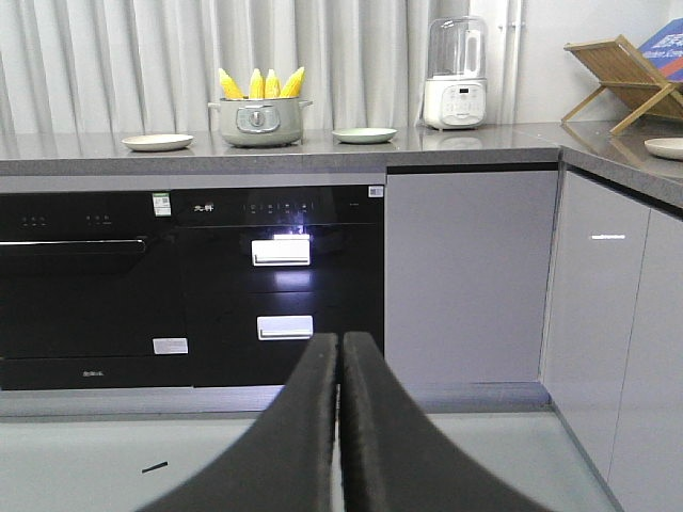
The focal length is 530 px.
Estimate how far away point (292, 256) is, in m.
1.50
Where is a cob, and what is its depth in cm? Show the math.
Location: (290, 91)
Opposite edges: (288, 96), (297, 68)
Apparent span = √((297 - 288)² + (96 - 68)²) = 29 px
True span ≈ 8.6 cm
Depth = focal length × true span / apparent span = 530 × 8.6 / 29 = 157.2 cm
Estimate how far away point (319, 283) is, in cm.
151.5
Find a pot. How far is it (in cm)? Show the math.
Location: (252, 123)
Opposite edges: (260, 100), (261, 146)
Apparent span = √((261 - 260)² + (146 - 100)²) = 46 px
True span ≈ 12.4 cm
Depth = focal length × true span / apparent span = 530 × 12.4 / 46 = 142.9 cm
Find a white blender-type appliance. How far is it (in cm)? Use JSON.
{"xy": [456, 63], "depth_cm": 179.7}
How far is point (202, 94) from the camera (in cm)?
197.5
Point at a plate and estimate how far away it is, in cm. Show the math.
Location: (164, 141)
Opposite edges: (123, 142), (189, 142)
Apparent span = 189 - 123 = 66 px
True span ≈ 17.9 cm
Depth = focal length × true span / apparent span = 530 × 17.9 / 66 = 143.7 cm
